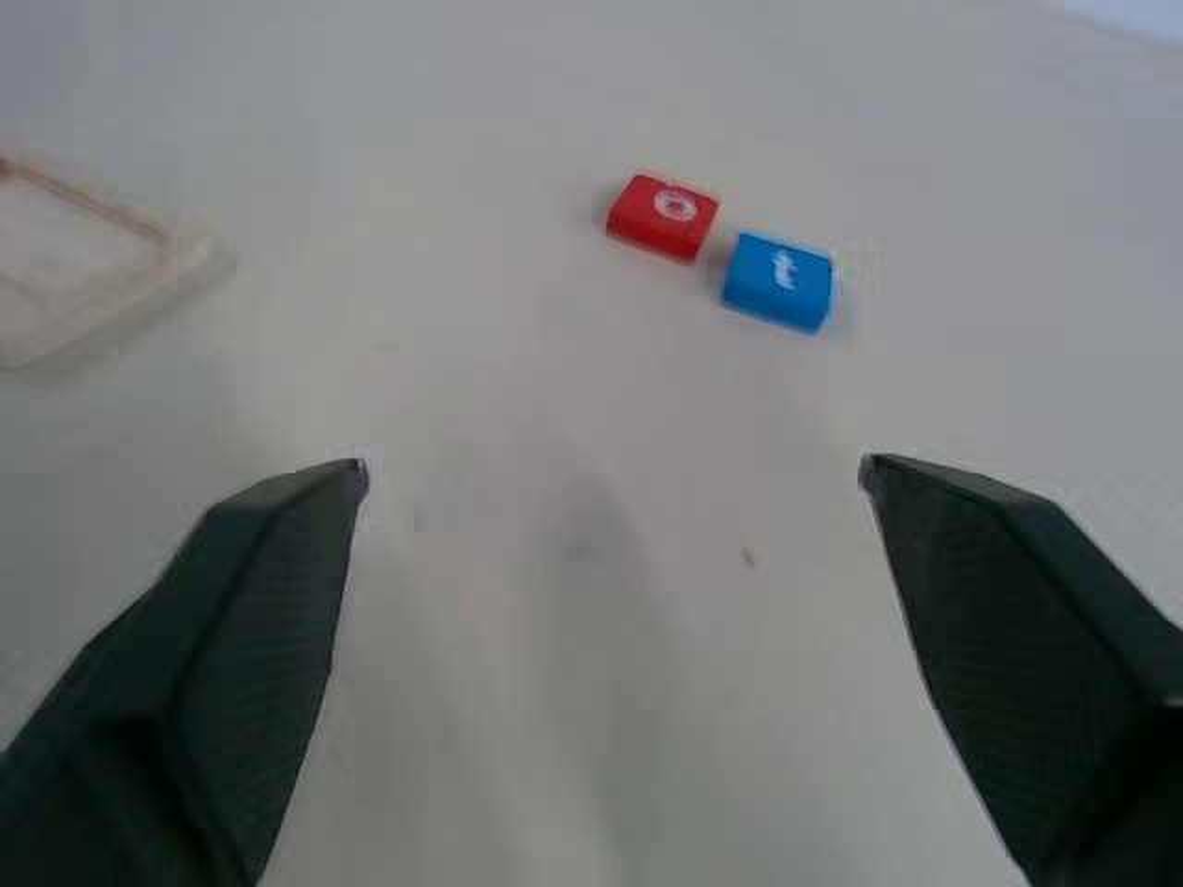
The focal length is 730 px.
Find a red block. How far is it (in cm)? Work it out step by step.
Pixel: (662, 217)
Edge pixels: (618, 200), (705, 232)
Span in pixels = √((705 − 618)² + (232 − 200)²) = 93 px
Actual span ≈ 3.2 cm
Distance = focal length × actual span ÷ span in pixels = 730 × 3.2 ÷ 93 = 25.1 cm
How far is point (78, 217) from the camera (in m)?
0.215
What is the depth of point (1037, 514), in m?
0.072
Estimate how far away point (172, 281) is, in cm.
20.2
